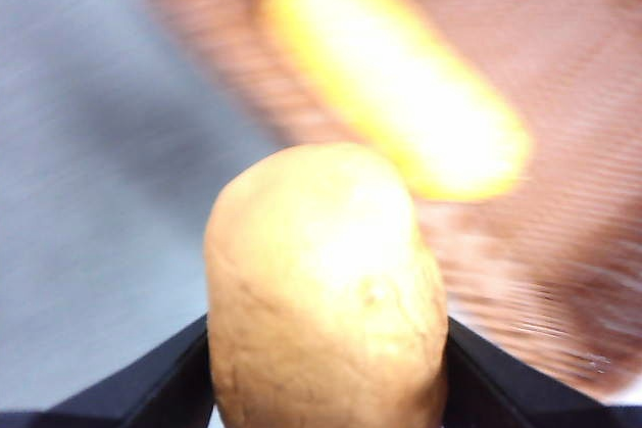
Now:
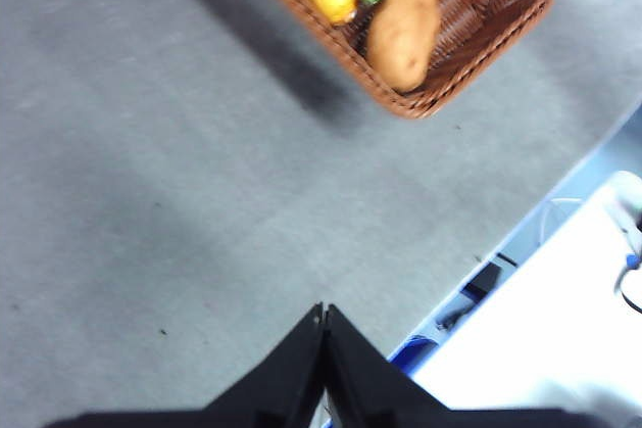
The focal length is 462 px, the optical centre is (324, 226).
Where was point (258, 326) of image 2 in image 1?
out of view
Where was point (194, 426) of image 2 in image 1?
on the gripper
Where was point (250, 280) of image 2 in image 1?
out of view
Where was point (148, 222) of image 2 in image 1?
out of view
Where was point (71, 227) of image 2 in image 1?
out of view
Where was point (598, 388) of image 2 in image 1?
out of view
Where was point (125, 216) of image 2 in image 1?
out of view
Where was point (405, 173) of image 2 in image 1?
hidden
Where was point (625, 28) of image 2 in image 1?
out of view
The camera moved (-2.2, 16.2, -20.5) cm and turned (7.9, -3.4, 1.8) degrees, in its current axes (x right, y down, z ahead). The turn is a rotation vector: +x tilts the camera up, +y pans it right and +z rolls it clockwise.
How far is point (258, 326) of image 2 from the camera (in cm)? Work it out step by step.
Match in image 1: out of view, so can't triangulate
Depth ≈ 42.5 cm
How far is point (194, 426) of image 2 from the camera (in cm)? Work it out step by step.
Match in image 1: it moves with the camera, so can't triangulate
Depth ≈ 5.5 cm
